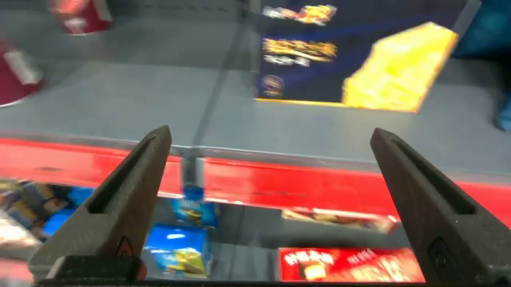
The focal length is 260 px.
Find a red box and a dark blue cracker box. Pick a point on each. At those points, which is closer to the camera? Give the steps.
Red box: at (307, 264), depth ≈ 45.8 cm
Dark blue cracker box: at (196, 211), depth ≈ 57.0 cm
Compare the depths: 45.8 < 57.0
Closer: red box
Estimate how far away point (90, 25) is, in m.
0.390
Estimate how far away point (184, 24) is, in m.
0.430
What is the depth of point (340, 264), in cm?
45.7
